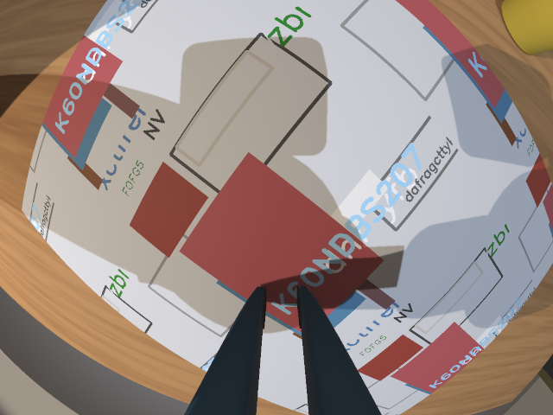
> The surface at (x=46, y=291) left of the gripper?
Yep
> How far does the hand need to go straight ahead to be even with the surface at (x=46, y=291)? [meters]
0.006m
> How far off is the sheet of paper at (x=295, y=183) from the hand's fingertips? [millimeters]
45mm
